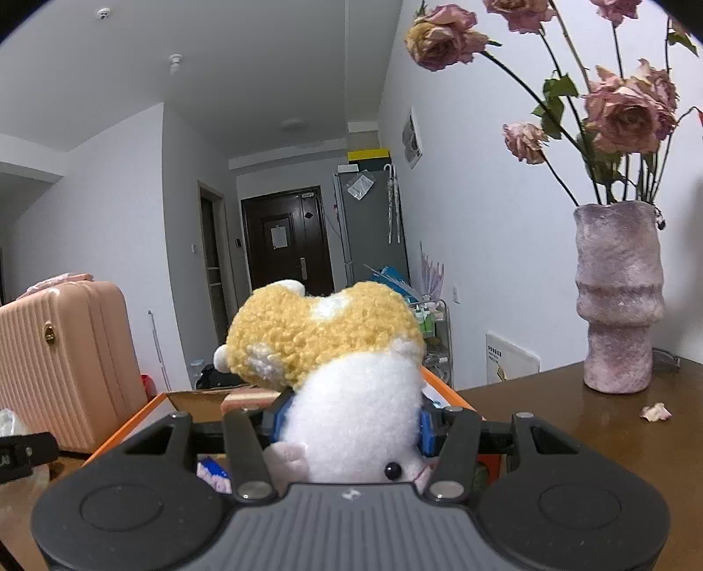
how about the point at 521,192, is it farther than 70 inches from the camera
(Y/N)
N
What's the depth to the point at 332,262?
182.4 inches
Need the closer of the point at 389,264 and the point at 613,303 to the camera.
The point at 613,303
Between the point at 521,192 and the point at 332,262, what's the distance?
152.2 inches
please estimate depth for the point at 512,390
16.1 inches
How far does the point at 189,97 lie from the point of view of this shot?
86.6 inches
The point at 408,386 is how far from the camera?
4.4 inches
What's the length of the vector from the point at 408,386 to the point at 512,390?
14.4 inches
